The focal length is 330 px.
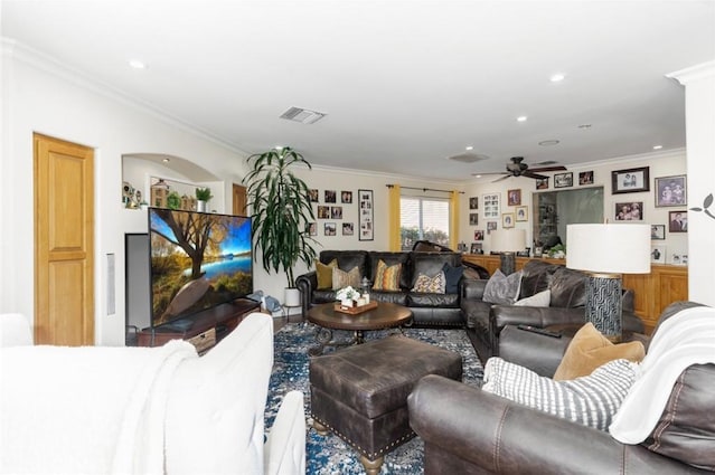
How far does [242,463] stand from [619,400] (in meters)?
1.17

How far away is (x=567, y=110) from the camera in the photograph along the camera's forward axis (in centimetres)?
308

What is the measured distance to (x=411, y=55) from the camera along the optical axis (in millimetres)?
2093

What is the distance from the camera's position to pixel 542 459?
970 mm

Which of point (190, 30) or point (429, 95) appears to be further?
point (429, 95)

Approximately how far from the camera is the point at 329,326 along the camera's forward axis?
3.09 meters

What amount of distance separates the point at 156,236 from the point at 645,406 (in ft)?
9.75

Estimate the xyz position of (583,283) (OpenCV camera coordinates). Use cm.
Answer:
(194, 39, 286)

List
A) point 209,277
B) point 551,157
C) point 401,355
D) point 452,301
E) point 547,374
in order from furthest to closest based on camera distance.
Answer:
1. point 551,157
2. point 452,301
3. point 209,277
4. point 401,355
5. point 547,374

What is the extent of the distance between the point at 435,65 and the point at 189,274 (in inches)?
104

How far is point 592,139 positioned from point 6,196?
5.42m

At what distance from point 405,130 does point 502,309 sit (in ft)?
6.95

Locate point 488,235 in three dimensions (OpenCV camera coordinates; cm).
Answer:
(275, -5, 701)

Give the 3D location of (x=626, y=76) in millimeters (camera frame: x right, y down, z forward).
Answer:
(1952, -1171, 2426)

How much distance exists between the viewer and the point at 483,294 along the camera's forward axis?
3.98 meters

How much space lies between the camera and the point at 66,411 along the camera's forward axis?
0.59m

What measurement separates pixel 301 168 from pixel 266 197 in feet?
3.03

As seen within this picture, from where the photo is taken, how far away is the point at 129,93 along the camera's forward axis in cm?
267

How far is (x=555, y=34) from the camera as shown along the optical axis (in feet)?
6.14

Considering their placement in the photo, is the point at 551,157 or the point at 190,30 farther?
the point at 551,157

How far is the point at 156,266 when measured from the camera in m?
2.64

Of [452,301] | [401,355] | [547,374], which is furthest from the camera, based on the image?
[452,301]
